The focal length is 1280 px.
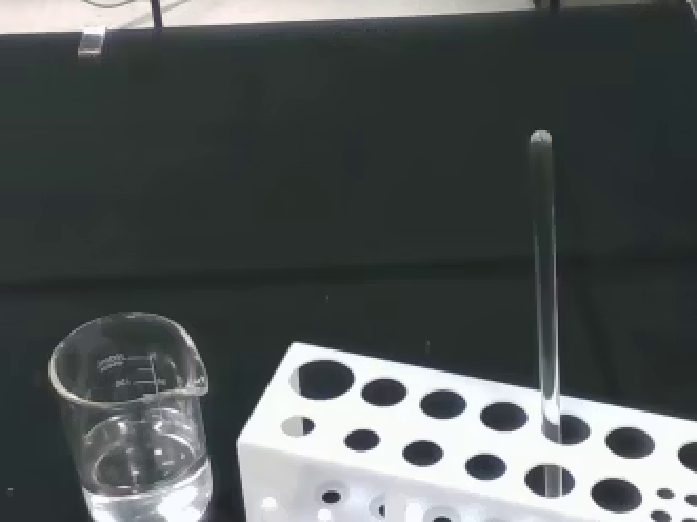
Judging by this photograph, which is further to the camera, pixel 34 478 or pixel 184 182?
pixel 184 182

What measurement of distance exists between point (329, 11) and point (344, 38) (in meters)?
1.777

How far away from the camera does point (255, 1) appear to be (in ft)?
9.304

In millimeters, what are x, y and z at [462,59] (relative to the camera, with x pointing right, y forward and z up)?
(89, 1013, 157)

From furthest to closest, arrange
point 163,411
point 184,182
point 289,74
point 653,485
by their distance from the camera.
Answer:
point 289,74, point 184,182, point 163,411, point 653,485

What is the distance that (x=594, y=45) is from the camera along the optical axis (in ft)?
3.360

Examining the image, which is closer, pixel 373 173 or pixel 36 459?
pixel 36 459

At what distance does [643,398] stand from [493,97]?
331mm

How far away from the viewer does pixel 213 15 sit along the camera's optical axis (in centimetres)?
278.9

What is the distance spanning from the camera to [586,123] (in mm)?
935

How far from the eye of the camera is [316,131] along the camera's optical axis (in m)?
0.938

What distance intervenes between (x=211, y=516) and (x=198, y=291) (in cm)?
18.4

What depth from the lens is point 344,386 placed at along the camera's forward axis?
626 mm

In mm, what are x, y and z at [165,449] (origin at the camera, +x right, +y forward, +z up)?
(-88, 614, -91)

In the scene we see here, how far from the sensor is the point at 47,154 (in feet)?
3.038

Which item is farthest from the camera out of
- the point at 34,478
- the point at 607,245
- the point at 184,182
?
the point at 184,182

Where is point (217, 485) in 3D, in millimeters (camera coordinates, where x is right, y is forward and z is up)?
(-68, 669, -118)

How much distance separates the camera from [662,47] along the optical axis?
1017 millimetres

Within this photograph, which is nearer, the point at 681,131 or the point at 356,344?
the point at 356,344

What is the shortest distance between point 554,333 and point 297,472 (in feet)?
0.450

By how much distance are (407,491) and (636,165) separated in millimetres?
411

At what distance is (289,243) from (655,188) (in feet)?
0.819

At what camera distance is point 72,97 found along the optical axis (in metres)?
0.989
